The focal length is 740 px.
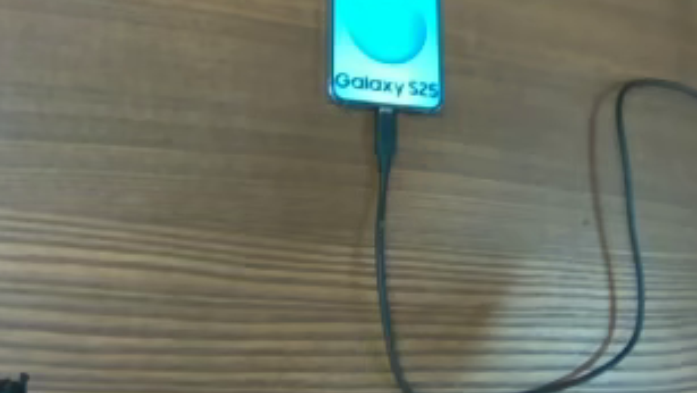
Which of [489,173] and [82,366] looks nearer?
[82,366]

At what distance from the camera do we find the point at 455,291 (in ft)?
1.398

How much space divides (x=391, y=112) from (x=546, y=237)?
0.125m

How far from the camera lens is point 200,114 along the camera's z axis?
39.3 cm

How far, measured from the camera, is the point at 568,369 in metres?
0.444

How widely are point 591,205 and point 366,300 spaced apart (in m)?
0.168

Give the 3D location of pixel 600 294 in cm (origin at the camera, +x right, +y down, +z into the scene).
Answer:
(16.0, 6.2, 46.1)

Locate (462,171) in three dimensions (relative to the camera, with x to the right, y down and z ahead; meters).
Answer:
(0.069, -0.015, 0.441)

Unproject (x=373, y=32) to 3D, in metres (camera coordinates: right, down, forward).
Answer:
(0.015, -0.096, 0.427)

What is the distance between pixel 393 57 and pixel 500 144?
8.8 cm

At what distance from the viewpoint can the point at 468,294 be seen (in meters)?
0.429

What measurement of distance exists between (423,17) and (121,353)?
25.1 centimetres

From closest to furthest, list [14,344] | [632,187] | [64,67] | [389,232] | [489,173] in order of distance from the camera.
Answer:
[14,344] → [64,67] → [389,232] → [489,173] → [632,187]

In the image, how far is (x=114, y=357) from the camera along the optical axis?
0.360 m

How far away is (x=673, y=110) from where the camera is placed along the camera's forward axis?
50.9 cm

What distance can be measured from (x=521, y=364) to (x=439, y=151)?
13.5cm

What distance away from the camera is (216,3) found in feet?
1.333

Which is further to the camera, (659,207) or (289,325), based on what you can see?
(659,207)

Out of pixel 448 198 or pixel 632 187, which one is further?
pixel 632 187

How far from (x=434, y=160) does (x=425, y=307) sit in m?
0.087

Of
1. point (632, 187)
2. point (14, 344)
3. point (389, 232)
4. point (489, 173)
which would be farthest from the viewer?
point (632, 187)

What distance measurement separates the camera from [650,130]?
1.635ft

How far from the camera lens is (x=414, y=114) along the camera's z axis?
43.6cm
